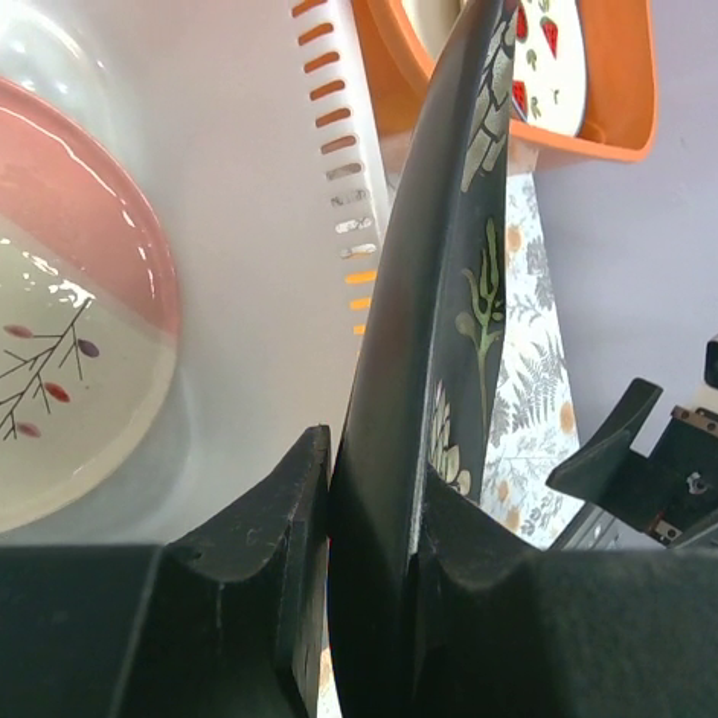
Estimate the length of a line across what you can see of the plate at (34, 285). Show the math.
Physical size ≈ 20.5 cm
Edge pixels: (35, 96), (35, 519)
Size in pixels = 519 - 96 = 423 px
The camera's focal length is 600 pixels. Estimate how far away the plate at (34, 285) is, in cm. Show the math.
Depth = focal length · physical size / size in pixels = 600 · 20.5 / 423 = 29.1 cm
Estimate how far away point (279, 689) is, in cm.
6.6
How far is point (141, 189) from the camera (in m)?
0.323
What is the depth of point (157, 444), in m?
0.331
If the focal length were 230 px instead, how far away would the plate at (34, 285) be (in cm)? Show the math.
Depth = focal length · physical size / size in pixels = 230 · 20.5 / 423 = 11.1 cm
